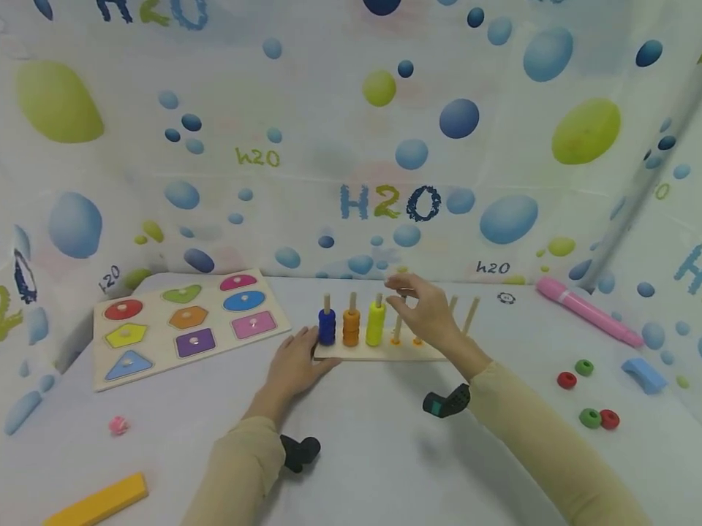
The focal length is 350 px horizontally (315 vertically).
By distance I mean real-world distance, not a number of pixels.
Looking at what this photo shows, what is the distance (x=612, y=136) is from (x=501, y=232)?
27.1 cm

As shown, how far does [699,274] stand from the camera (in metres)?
0.513

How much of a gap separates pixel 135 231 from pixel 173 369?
0.352 m

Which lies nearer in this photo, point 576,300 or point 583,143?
point 583,143

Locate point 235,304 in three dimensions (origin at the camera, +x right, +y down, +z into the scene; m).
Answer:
(-0.222, 0.089, 0.709)

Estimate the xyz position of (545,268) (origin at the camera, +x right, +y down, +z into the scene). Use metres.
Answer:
(0.455, 0.014, 0.777)

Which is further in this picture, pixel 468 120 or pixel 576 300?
pixel 576 300

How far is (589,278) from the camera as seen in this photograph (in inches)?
31.25

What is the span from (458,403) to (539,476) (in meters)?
0.111

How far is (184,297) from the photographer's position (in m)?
0.724

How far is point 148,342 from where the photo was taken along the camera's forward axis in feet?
2.062

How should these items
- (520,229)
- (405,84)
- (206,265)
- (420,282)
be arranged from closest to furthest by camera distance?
(420,282) → (405,84) → (520,229) → (206,265)

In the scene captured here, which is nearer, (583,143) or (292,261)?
(583,143)

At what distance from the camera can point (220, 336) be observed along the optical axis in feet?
2.109

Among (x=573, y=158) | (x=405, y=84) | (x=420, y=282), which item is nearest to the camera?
(x=420, y=282)

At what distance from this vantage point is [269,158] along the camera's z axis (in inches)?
25.40

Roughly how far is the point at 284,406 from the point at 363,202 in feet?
1.352

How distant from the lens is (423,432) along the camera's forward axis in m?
0.502

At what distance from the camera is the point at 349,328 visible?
0.602 m

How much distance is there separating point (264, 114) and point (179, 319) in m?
0.425

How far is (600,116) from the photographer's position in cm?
56.6

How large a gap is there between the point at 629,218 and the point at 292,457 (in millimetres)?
800

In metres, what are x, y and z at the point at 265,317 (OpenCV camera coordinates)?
(-0.158, 0.114, 0.684)
